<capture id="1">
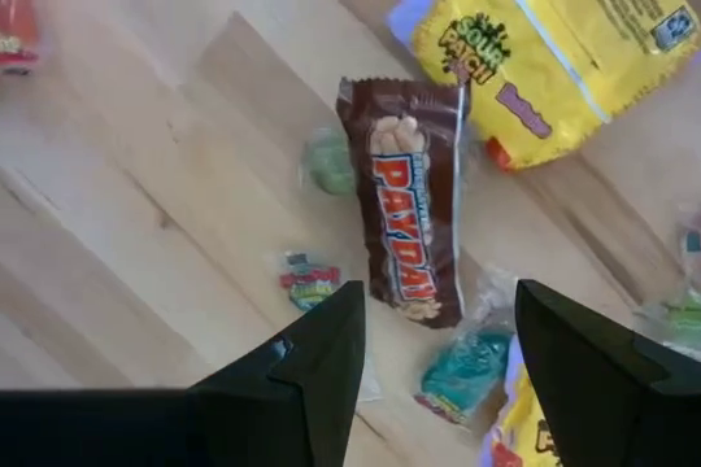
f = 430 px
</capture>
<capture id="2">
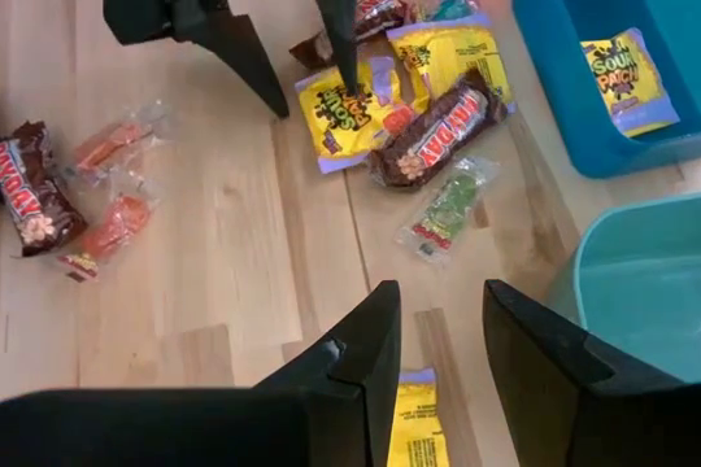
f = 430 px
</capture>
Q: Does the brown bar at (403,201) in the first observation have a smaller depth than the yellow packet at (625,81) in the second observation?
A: yes
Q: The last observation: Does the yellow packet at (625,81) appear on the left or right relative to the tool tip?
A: right
